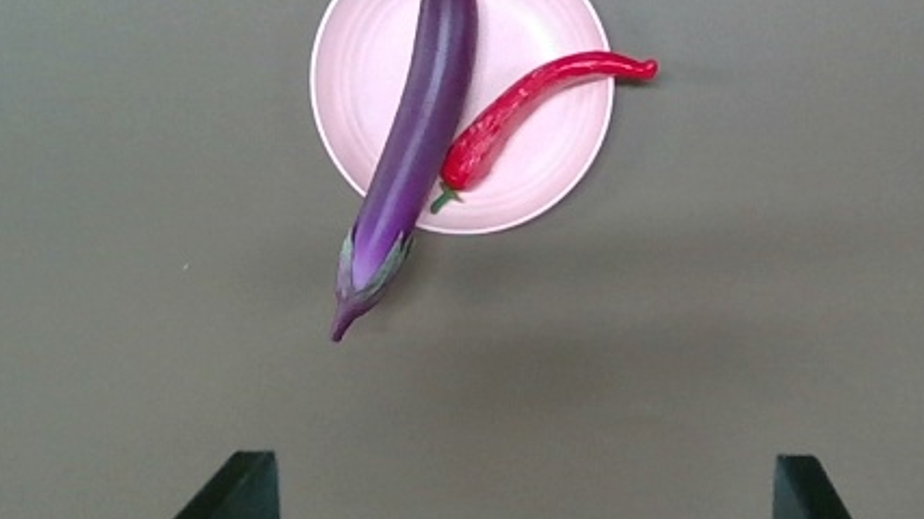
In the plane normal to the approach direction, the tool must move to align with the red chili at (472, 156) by 6.1cm left and 2.9cm up.
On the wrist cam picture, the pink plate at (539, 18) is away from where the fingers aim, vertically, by 11.9cm up.
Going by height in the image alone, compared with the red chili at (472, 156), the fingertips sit lower.
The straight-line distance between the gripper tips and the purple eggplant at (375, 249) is 36.8cm.
